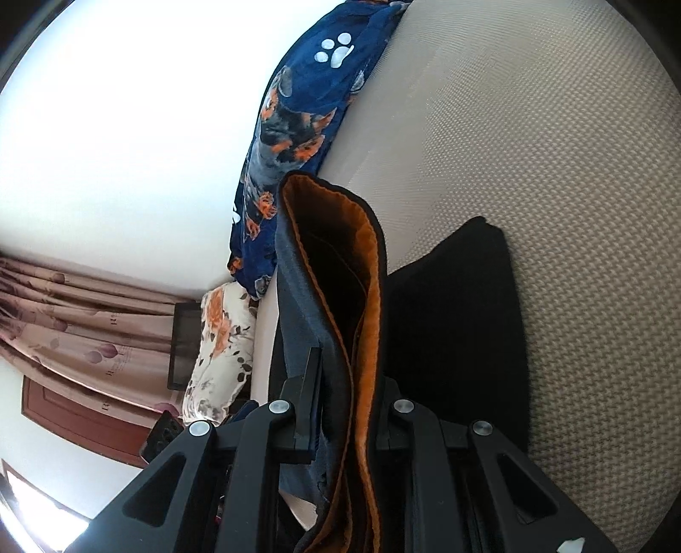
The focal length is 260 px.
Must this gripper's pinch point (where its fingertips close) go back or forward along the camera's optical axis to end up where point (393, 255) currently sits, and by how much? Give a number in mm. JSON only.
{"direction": "forward", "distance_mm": 51}

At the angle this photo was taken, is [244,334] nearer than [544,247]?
No

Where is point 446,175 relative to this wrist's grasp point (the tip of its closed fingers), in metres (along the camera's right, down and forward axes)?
(0.064, -0.105, 0.008)

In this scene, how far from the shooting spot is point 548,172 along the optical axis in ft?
0.24

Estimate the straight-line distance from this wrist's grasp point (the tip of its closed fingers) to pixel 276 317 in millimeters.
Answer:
449

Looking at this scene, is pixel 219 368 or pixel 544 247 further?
pixel 219 368

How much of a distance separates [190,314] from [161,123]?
3.069 ft

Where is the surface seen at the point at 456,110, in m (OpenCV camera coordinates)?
(0.078, -0.117, 0.130)

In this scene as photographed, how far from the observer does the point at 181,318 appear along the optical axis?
1134 mm

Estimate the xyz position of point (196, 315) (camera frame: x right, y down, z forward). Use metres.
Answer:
(-0.695, 0.130, 1.150)

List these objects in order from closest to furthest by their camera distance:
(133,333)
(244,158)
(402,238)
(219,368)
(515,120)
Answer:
1. (515,120)
2. (402,238)
3. (244,158)
4. (219,368)
5. (133,333)

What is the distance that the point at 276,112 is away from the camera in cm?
35.1

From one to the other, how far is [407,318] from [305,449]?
9.5 cm

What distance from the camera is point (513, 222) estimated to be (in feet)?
0.30

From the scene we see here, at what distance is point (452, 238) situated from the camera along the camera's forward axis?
0.392ft

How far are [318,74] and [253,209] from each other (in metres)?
0.33

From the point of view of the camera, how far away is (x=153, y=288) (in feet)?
3.75

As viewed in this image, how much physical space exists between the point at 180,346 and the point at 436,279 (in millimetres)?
1323

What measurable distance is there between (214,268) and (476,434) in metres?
1.11

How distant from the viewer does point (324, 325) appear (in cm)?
9.7

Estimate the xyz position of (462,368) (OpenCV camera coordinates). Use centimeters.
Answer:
(5.4, 3.5, 10.2)

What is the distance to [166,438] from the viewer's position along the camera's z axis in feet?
0.73

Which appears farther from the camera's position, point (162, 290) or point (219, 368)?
point (162, 290)

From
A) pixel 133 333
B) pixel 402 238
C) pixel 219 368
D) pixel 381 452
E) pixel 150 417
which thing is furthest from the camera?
pixel 133 333

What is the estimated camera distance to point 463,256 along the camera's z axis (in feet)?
0.37

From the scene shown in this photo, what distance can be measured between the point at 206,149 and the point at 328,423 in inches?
27.33

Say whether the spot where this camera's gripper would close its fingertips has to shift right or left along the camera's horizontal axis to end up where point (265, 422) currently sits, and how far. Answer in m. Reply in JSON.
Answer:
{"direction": "left", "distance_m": 0.023}
